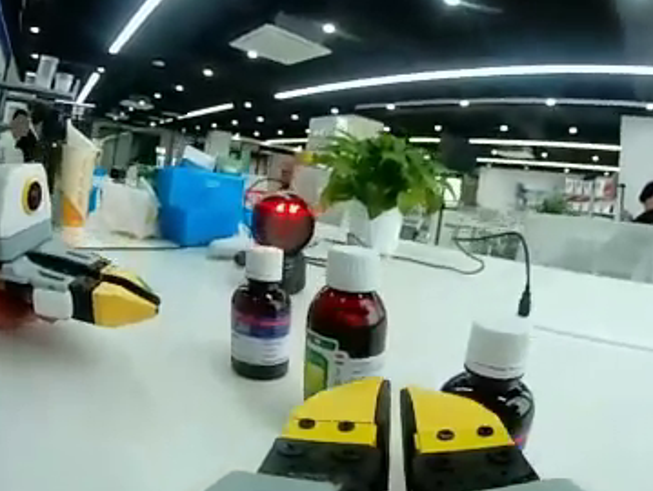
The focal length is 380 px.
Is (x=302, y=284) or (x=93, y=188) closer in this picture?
(x=302, y=284)

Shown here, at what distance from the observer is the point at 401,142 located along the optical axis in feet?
3.009

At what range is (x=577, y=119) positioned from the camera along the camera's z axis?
4.255 m

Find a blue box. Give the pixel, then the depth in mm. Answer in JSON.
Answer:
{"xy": [200, 206], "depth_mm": 748}

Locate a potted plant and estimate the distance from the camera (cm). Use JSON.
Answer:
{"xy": [377, 173], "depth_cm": 92.1}

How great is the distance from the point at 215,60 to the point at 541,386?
18.770ft

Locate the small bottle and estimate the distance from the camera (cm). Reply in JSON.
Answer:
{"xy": [261, 317], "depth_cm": 27.8}

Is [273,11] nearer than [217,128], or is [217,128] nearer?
[273,11]

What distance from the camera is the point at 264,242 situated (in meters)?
0.523

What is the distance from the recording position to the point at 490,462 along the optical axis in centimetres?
6.1

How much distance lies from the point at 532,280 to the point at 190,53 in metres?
5.501

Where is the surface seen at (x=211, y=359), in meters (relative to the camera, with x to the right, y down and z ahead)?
(-0.101, 0.098, 0.311)

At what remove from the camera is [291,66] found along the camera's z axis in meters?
4.834

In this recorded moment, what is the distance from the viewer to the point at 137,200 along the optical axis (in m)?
0.743

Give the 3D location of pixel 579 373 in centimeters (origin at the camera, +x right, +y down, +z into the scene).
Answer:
(23.6, 13.5, 30.1)

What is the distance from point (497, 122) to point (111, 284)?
17.741ft

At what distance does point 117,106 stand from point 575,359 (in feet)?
23.186

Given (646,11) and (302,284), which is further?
(646,11)

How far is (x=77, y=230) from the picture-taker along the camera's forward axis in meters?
0.680

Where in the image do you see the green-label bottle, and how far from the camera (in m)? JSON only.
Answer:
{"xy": [346, 324], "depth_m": 0.211}

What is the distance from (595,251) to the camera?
0.941 meters
